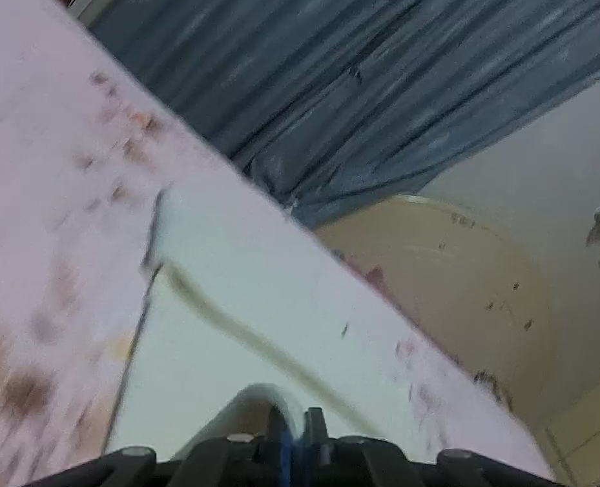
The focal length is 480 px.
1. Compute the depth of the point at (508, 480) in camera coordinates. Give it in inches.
About 3.1in.
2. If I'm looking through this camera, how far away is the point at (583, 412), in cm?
About 251.8cm.
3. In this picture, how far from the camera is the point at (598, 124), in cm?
About 182.0cm.
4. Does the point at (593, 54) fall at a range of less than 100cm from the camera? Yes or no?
No.
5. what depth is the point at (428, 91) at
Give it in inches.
About 67.5in.
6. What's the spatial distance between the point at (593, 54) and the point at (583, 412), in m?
About 2.131m.
